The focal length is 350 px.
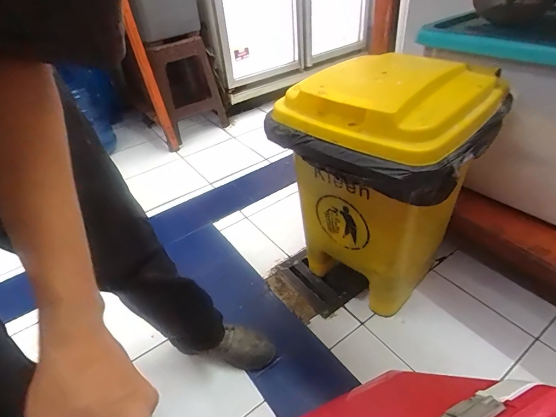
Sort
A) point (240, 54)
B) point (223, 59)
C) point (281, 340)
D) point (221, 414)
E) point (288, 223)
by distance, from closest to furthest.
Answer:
point (221, 414), point (281, 340), point (288, 223), point (223, 59), point (240, 54)

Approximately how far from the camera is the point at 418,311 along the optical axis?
1.004 m

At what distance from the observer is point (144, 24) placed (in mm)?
1702

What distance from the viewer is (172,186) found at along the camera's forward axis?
187.4cm

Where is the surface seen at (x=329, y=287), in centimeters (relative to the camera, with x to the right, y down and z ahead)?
(15.7, 24.0, 107.5)

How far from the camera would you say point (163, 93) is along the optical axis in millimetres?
1732

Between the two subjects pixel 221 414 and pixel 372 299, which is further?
pixel 372 299

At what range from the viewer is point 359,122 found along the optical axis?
66.7 centimetres

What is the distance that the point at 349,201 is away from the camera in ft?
2.649

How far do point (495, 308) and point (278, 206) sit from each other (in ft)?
2.433

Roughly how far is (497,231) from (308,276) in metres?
0.573

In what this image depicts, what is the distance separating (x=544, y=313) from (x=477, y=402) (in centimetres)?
84.3

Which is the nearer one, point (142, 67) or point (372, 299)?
point (372, 299)

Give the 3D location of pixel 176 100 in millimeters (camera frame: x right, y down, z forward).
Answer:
(-511, -544, 1768)

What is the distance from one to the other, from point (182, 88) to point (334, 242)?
1.258m

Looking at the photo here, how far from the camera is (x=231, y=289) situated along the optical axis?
1.107 metres

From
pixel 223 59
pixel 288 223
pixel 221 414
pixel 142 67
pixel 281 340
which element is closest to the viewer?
pixel 221 414

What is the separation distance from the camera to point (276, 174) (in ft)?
5.385

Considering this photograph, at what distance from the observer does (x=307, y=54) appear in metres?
1.971

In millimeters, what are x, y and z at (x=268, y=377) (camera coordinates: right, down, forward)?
(-24, 420, 875)

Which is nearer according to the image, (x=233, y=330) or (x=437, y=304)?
(x=233, y=330)

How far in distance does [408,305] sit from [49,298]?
3.219 feet

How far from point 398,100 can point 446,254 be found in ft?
1.674
